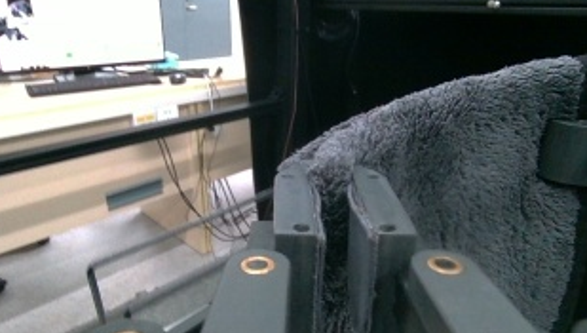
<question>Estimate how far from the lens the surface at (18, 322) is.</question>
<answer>About 139cm.</answer>
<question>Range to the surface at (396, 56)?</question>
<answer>About 132cm.</answer>
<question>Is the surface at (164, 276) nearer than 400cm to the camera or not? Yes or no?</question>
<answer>Yes.</answer>
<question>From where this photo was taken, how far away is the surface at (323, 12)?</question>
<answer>About 139cm.</answer>
